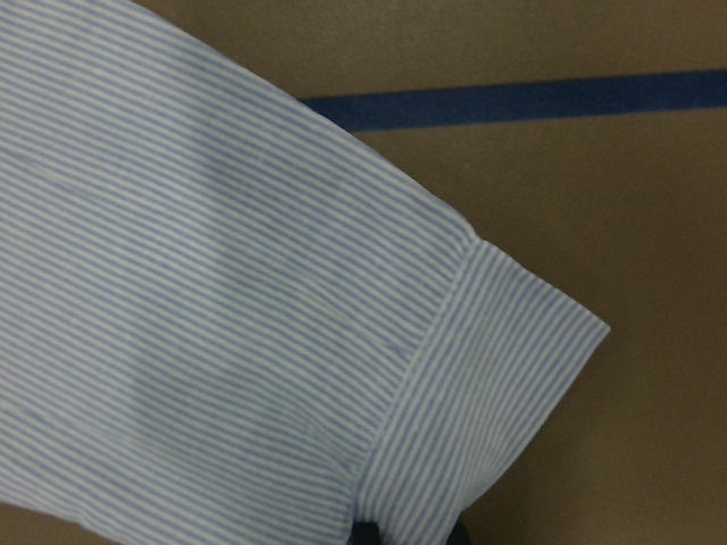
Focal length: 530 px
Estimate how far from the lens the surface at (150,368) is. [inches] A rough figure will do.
6 in
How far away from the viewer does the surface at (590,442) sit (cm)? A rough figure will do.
15 cm
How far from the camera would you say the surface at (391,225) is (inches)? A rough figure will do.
6 in
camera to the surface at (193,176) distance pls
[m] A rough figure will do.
0.14 m
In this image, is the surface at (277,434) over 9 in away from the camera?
nope
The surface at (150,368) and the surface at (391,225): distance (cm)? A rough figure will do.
8 cm
